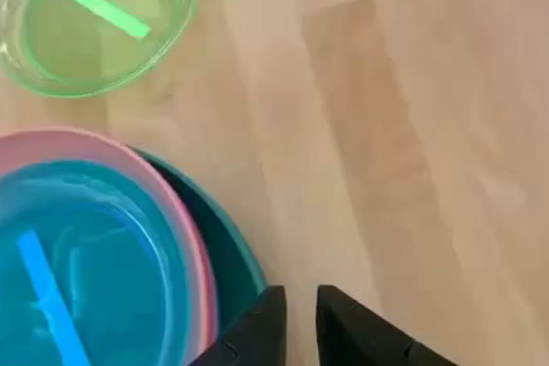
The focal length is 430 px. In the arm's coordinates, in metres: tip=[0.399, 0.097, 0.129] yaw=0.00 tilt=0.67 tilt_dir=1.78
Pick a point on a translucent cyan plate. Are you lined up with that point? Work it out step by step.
Translucent cyan plate: at (46, 308)
Spot straight below the gripper: (327, 341)
Offset right in the picture: about -0.138 m
Offset up in the picture: about 0.015 m
Picture right, in the arm's axes = (cos(yaw), sin(yaw)) = (cos(0.00), sin(0.00)) = (1.000, 0.000)
Picture up, in the arm's axes = (-sin(yaw), cos(yaw)) = (0.000, 1.000)
Move = offset right * picture right + offset up * picture up = -0.138 * (1.000, 0.000) + 0.015 * (0.000, 1.000) = (-0.138, 0.015) m
New position = tip + move = (0.399, 0.097) + (-0.138, 0.015) = (0.261, 0.112) m
Length of the move = sqrt((-0.138)^2 + 0.015^2) = 0.139 m
Lined up (within 0.02 m)? 0.139 >= 0.02, so no
